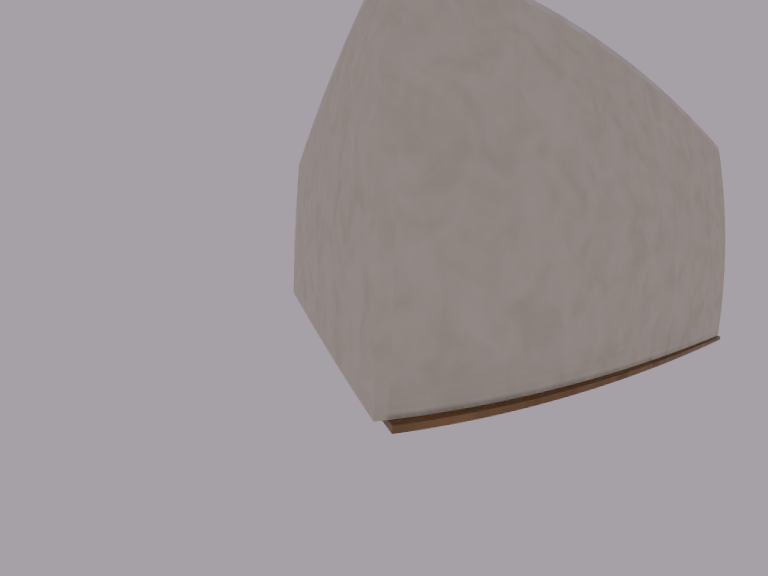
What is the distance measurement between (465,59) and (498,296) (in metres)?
1.431

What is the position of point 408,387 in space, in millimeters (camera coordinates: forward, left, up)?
(1747, -129, -524)

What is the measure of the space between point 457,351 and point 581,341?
1086 millimetres

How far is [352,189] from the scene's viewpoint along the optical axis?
2.178 meters

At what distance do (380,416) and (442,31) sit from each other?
7.331 ft

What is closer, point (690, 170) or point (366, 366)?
point (366, 366)

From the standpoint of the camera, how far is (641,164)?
2323 millimetres

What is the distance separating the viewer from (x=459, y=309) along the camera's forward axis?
5.904 feet

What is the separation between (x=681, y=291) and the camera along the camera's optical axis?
2761 mm

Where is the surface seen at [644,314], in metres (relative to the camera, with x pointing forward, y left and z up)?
(2.475, -2.367, -0.241)

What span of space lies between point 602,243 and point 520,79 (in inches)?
51.52

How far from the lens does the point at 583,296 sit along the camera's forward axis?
2.133 m

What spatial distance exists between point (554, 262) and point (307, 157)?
4685 mm

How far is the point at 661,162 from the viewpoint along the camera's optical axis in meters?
2.465

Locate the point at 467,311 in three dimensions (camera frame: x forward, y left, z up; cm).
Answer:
(181.7, -45.3, -12.8)

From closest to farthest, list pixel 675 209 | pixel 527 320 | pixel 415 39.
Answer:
pixel 415 39
pixel 527 320
pixel 675 209

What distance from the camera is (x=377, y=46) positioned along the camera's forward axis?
169.7 centimetres

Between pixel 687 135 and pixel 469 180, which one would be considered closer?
pixel 469 180

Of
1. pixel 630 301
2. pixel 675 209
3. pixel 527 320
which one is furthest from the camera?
pixel 675 209

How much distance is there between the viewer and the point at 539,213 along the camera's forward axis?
1930 millimetres

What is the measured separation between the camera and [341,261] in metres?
2.471

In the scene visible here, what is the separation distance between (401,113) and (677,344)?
149.64 inches

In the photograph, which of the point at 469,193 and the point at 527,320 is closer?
the point at 469,193
